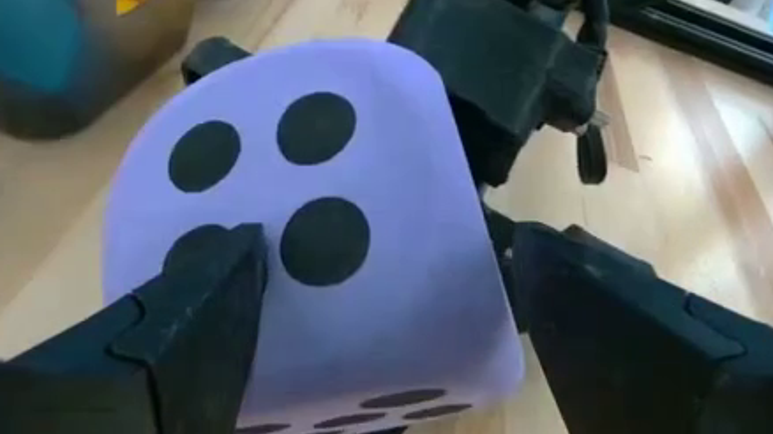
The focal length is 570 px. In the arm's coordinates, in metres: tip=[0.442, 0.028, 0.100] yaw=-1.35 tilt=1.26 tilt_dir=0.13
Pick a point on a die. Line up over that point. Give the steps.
Die: at (304, 143)
Going straight down, the gripper lands at: (399, 249)
Offset right in the picture: about -0.021 m
Offset up in the picture: about 0.017 m
Picture right, in the arm's axes = (cos(yaw), sin(yaw)) = (cos(-1.35), sin(-1.35)) = (0.219, -0.976)
Picture up, in the arm's axes = (-sin(yaw), cos(yaw)) = (0.976, 0.219)
Move = offset right * picture right + offset up * picture up = -0.021 * (0.219, -0.976) + 0.017 * (0.976, 0.219) = (0.012, 0.024) m
Target = tip + move = (0.442, 0.028) + (0.012, 0.024) = (0.454, 0.052) m
Distance to move = sqrt(0.012^2 + 0.024^2) = 0.027 m
Lined up before the move (within 0.02 m)? 0.027 >= 0.02, so no
